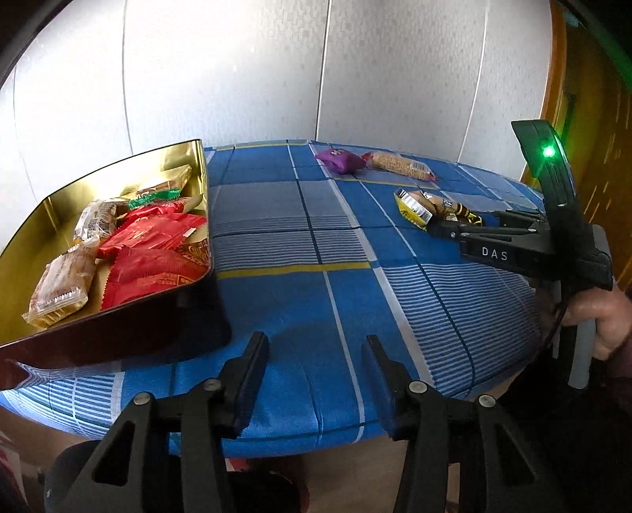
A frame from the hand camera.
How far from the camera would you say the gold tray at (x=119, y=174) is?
Close to 22.8 cm.
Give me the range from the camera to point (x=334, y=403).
Point (x=334, y=403) sits about 10.7 cm away.
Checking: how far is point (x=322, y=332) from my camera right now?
Point (x=322, y=332) sits about 13.6 cm away.
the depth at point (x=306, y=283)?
16.2 cm or so.
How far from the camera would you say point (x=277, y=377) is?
It's roughly 11.5 cm from the lens.
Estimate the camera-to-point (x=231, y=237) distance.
The camera is 19.2 cm from point (x=231, y=237).
